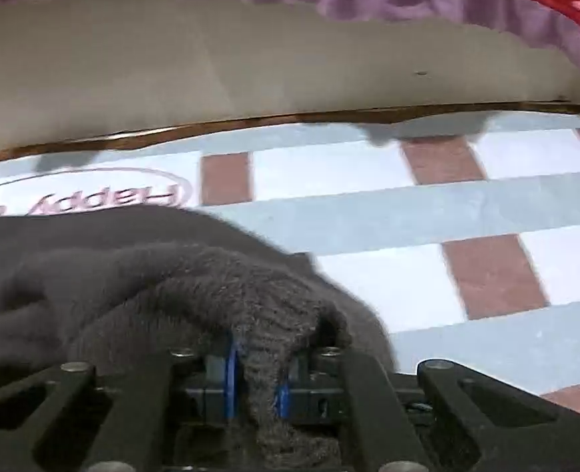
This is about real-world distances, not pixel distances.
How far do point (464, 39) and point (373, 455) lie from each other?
1.478ft

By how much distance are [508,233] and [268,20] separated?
0.879ft

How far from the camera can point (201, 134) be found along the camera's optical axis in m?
0.463

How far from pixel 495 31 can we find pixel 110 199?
391 mm

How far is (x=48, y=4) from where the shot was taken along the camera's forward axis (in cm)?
36.7

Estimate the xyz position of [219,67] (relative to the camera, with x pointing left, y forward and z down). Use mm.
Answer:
(63, 435, -154)

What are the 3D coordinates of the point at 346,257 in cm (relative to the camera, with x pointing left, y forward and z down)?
(-4.1, 35.9, 1.5)

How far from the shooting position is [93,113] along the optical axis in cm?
45.6

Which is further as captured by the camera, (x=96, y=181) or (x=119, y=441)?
(x=96, y=181)

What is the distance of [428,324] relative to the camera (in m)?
0.319

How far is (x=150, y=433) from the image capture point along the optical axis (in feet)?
0.220

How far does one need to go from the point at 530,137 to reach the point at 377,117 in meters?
0.158

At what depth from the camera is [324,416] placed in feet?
0.316

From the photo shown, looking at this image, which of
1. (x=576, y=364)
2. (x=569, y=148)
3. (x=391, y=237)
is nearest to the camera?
(x=576, y=364)

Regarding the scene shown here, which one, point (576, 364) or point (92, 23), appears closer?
point (576, 364)

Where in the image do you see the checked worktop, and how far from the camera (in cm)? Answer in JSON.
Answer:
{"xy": [561, 249], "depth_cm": 35.8}

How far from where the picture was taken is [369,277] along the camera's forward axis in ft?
1.136

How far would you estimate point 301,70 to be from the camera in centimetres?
44.3
